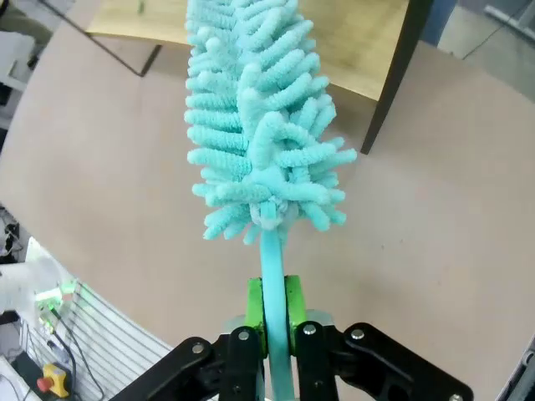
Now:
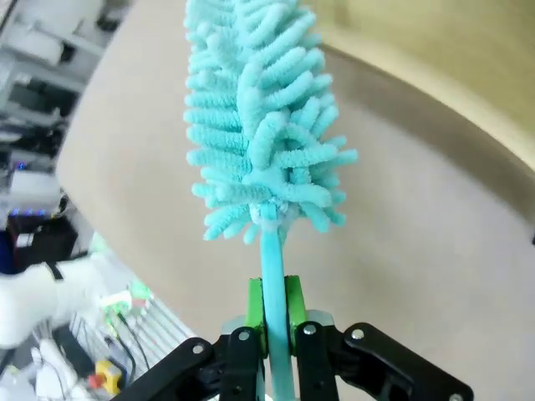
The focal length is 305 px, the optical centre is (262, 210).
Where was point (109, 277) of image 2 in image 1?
[42, 276]
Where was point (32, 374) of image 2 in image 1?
out of view
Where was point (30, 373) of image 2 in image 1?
out of view
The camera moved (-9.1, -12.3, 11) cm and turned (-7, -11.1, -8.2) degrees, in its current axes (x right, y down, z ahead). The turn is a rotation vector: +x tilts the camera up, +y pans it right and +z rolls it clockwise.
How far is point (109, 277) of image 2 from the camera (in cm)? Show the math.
Match in image 1: (42, 276)
Lens distortion: too large to triangulate
Depth ≈ 54.9 cm
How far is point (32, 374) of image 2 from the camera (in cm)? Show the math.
Match in image 1: out of view, so can't triangulate
Depth ≈ 60.0 cm
